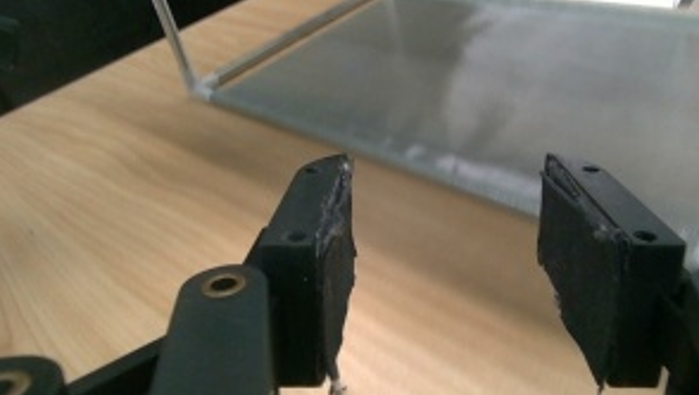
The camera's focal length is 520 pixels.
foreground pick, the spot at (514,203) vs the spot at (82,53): The spot at (514,203)
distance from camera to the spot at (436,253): 10.3 inches
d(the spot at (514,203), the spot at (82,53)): 48.8 inches
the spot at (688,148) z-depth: 10.8 inches
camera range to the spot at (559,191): 3.5 inches
